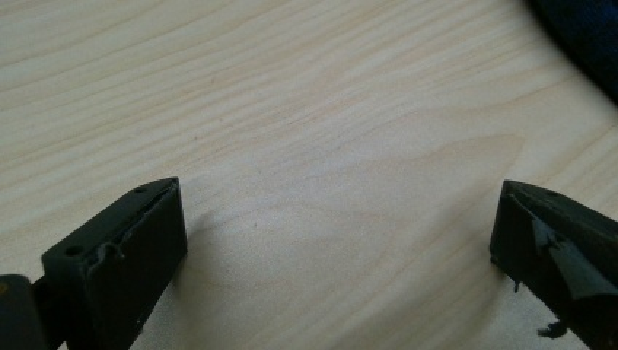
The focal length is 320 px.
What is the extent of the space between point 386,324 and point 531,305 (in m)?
0.04

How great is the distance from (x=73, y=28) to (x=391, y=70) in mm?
145

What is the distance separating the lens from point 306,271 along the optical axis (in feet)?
0.31

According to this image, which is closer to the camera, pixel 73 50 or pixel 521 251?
pixel 521 251

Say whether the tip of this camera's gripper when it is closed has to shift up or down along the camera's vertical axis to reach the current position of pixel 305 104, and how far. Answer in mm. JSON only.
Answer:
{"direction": "up", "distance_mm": 35}

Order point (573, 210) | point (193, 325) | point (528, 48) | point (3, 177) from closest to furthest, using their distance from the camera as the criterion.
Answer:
point (573, 210) < point (193, 325) < point (3, 177) < point (528, 48)

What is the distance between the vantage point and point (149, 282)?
0.233 feet

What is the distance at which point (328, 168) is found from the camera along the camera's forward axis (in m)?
0.11

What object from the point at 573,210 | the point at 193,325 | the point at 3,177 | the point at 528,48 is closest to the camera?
the point at 573,210

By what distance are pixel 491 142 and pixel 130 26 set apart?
0.16 metres

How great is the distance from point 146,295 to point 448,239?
3.37 inches

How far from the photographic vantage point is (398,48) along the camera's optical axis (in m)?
0.14

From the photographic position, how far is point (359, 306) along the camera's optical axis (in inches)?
3.60

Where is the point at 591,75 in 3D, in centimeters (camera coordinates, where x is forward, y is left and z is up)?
(12.8, -11.5, 4.1)

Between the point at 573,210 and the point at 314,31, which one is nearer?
the point at 573,210

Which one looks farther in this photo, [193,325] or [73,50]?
[73,50]

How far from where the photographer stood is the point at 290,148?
0.12m

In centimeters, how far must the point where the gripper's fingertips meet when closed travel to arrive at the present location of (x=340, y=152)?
1.6

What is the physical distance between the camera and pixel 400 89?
0.13 metres

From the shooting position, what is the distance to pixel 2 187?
0.11 meters

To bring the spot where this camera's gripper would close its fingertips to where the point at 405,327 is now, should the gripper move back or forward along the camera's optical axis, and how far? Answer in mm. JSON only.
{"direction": "back", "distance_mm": 25}

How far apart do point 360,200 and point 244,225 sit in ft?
0.13

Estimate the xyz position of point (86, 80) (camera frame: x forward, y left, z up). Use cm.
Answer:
(13.0, 9.2, 3.9)

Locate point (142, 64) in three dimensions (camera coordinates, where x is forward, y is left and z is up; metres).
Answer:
(0.133, 0.071, 0.047)

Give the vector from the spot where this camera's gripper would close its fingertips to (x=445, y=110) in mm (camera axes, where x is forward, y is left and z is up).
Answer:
(7, -43, 32)

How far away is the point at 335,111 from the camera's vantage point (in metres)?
0.12

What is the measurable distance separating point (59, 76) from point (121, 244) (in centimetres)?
11.1
